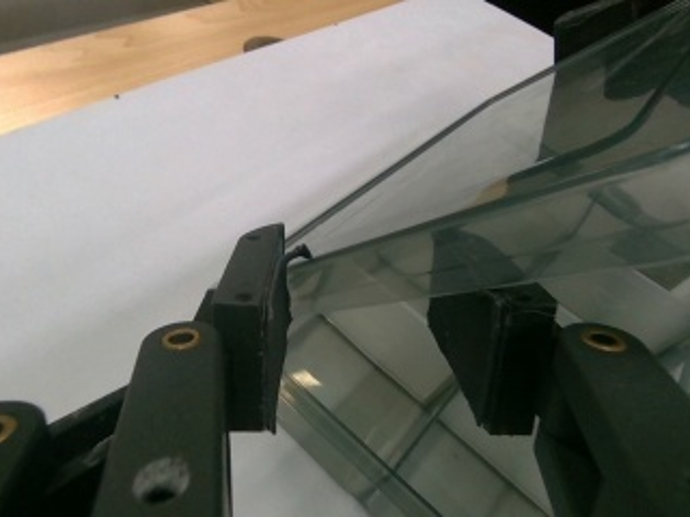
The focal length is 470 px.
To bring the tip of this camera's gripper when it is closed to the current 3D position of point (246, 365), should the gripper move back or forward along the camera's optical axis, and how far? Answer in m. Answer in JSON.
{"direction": "back", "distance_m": 0.037}

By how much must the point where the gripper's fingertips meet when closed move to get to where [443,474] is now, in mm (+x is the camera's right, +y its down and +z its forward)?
(34, 73, 61)

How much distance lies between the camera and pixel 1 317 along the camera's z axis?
0.168 meters

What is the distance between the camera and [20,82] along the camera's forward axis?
0.277 metres

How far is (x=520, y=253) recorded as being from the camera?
7.0 centimetres

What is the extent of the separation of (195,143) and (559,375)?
230 millimetres

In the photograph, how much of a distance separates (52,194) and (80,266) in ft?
0.149

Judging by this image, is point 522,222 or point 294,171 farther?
point 294,171

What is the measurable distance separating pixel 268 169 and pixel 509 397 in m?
0.201

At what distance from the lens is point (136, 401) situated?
0.186 ft

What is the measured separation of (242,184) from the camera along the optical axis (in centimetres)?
24.2

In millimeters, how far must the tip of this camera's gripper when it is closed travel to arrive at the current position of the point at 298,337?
88

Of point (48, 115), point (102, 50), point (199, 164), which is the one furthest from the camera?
point (102, 50)

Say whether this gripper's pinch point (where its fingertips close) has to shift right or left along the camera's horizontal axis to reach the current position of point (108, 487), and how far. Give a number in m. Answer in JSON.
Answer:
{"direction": "left", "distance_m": 0.026}

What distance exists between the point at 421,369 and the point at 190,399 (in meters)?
0.135

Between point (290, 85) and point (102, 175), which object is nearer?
point (102, 175)

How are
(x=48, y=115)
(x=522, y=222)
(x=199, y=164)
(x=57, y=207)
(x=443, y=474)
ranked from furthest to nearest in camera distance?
(x=48, y=115) > (x=199, y=164) > (x=57, y=207) > (x=443, y=474) > (x=522, y=222)

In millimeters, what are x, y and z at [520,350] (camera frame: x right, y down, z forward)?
(28, 14, 76)

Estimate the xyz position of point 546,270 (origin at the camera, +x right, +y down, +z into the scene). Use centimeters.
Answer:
(2.9, 0.2, 6.9)

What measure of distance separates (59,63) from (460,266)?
33.3 centimetres

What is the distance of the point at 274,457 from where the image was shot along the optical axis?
163 millimetres

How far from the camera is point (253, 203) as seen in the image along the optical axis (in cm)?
23.5

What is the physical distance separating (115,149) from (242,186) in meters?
0.069

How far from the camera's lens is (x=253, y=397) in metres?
0.077

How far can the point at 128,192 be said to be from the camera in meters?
0.220

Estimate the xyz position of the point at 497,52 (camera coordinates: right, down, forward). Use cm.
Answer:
(13.2, -18.0, 41.5)
